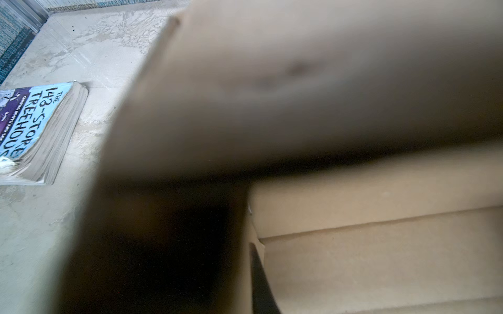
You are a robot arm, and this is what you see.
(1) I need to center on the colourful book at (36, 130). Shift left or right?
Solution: Left
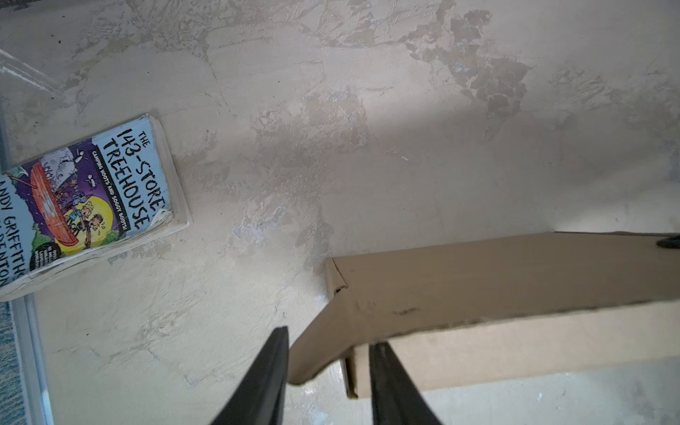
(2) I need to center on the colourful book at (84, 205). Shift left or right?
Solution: Left
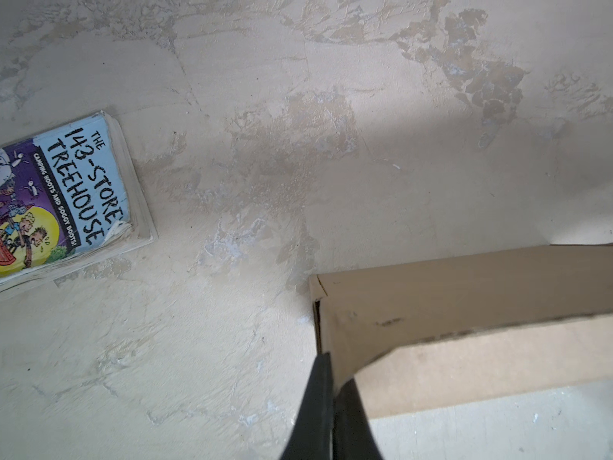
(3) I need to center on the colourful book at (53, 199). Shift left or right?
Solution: Left
